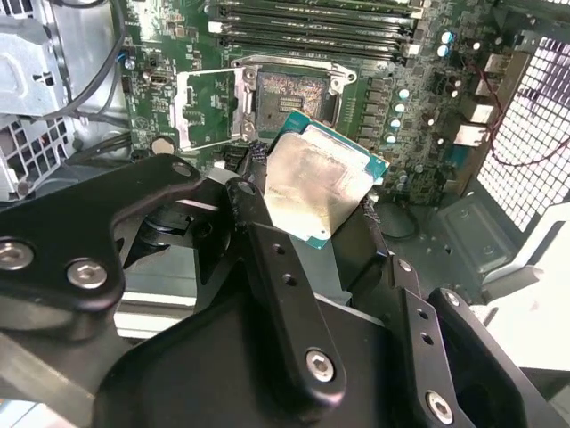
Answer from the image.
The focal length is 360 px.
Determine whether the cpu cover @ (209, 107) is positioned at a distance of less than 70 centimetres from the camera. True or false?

true

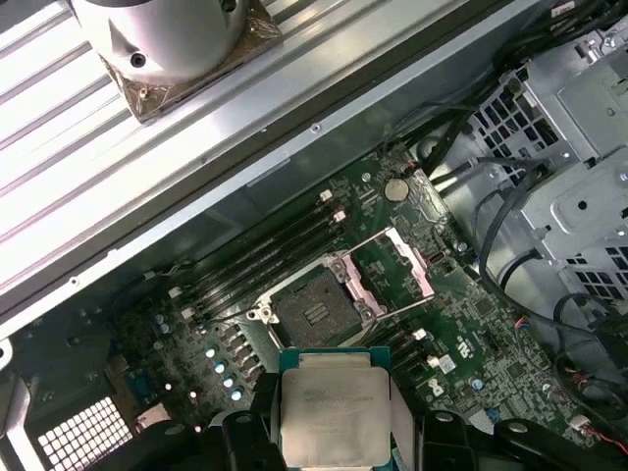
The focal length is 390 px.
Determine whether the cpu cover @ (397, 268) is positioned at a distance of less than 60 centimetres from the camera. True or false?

true

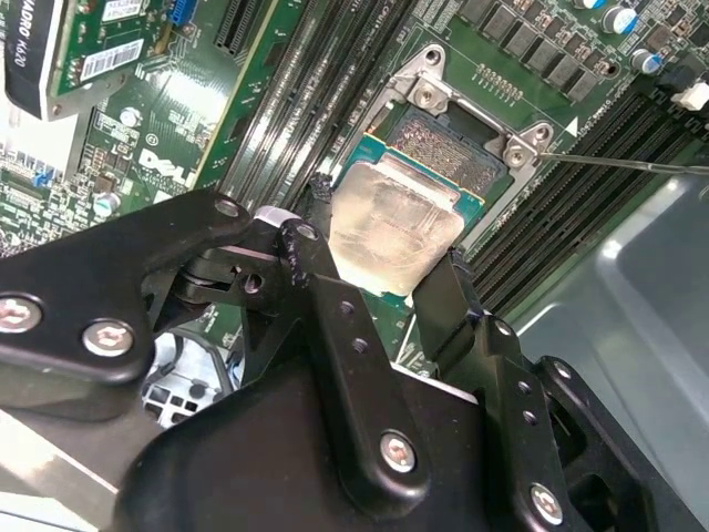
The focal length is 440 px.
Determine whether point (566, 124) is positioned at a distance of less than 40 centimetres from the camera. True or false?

true

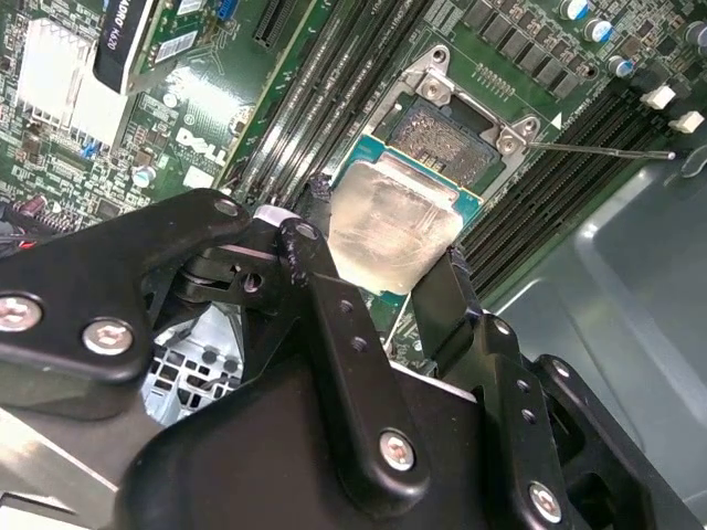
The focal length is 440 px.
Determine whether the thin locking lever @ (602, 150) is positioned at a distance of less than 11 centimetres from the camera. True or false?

false

